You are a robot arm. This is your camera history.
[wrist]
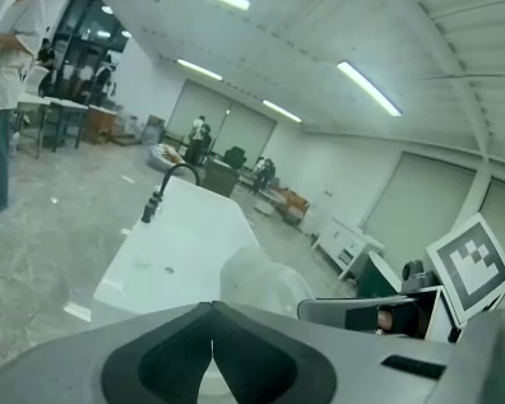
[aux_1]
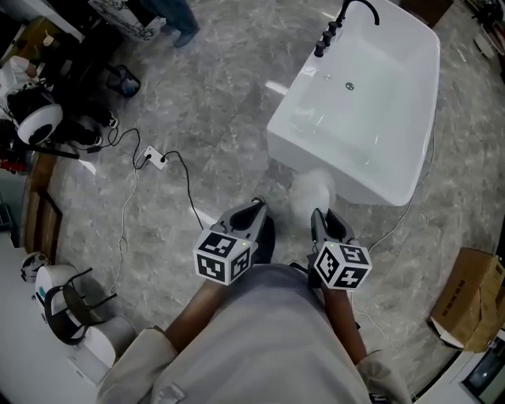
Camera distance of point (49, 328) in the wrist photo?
47 cm.
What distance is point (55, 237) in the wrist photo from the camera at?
91 cm.
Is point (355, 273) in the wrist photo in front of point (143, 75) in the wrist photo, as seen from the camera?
Yep.
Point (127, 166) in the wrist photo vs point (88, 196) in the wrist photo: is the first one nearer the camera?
Nope.
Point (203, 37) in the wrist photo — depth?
313 cm.
